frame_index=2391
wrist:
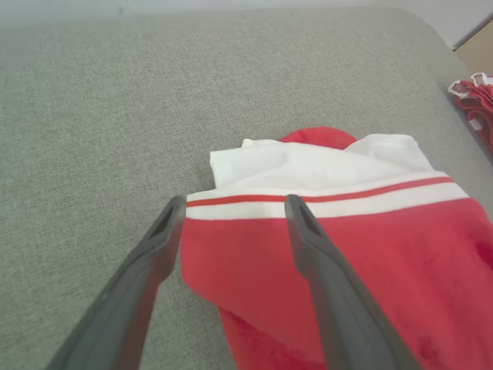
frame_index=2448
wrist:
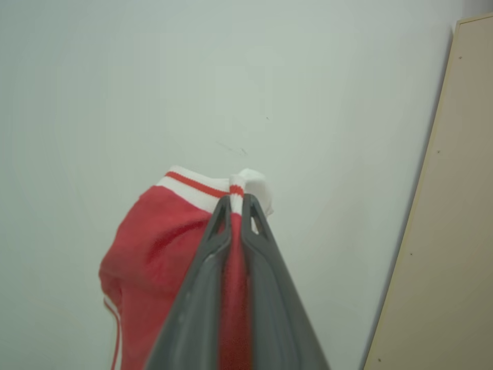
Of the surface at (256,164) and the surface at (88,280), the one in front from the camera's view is the surface at (88,280).
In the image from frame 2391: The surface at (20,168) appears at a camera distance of 0.139 metres.
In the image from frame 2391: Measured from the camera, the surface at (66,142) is 0.155 metres away.
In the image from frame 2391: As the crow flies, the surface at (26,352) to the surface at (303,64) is 0.312 metres.
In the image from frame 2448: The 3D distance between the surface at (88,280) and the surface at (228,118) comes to 0.400 metres.
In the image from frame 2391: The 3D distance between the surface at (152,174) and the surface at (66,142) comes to 0.059 metres.
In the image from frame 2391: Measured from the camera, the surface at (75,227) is 0.136 metres away.
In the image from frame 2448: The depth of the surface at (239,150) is 0.539 metres.
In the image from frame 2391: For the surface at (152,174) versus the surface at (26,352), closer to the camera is the surface at (26,352).
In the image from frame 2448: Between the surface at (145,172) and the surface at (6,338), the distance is 0.349 metres.
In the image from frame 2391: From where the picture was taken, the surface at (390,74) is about 0.315 metres away.
